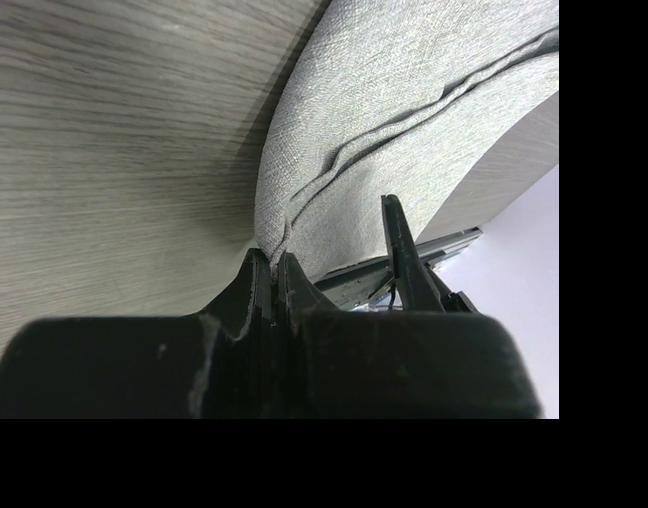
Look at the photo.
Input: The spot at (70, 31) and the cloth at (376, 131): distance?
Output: A straight line from the spot at (70, 31) to the cloth at (376, 131) would be 5.3 inches long.
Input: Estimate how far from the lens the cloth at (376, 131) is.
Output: By my estimate, the cloth at (376, 131) is 6.7 inches from the camera.
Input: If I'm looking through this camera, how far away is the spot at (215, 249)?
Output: The estimated depth of the spot at (215, 249) from the camera is 7.1 inches.
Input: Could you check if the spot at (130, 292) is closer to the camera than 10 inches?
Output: Yes
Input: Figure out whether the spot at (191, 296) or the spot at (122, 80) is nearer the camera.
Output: Checking the spot at (122, 80) against the spot at (191, 296), the one with less depth is the spot at (122, 80).
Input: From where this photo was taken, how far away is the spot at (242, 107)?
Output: The estimated depth of the spot at (242, 107) from the camera is 4.7 inches.
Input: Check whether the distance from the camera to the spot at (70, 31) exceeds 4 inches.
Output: No
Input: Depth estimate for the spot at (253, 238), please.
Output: The depth of the spot at (253, 238) is 7.7 inches.
